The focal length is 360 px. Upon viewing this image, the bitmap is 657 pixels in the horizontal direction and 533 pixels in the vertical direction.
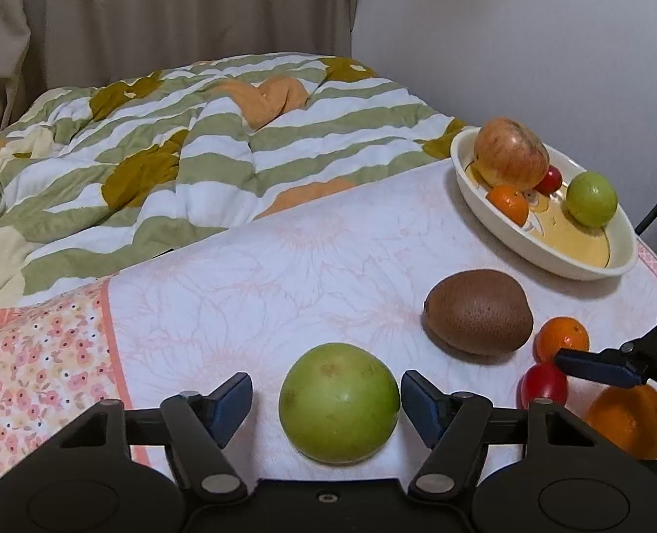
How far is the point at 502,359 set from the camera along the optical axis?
7.76 inches

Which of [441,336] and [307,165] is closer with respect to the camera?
[441,336]

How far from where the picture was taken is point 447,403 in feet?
0.342

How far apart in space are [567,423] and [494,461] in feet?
0.315

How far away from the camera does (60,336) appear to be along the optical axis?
175 millimetres

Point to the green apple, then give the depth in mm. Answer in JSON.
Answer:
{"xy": [338, 403], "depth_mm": 131}

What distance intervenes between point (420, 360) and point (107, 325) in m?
0.183

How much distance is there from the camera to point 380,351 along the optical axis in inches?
7.64

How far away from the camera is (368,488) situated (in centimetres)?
5.9

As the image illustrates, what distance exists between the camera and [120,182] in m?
0.534

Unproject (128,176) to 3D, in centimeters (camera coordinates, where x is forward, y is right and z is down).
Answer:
(54.0, -33.8, -15.9)

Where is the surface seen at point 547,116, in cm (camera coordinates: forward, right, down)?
(71.6, 52.7, -37.6)

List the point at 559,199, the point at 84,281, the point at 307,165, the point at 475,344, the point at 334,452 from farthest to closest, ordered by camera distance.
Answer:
the point at 307,165
the point at 84,281
the point at 559,199
the point at 475,344
the point at 334,452

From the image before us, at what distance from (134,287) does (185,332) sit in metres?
0.051

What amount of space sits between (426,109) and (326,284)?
29.31 inches

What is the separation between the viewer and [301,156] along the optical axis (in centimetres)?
65.9

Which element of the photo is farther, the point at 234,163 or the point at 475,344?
the point at 234,163

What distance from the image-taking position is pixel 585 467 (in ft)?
0.174
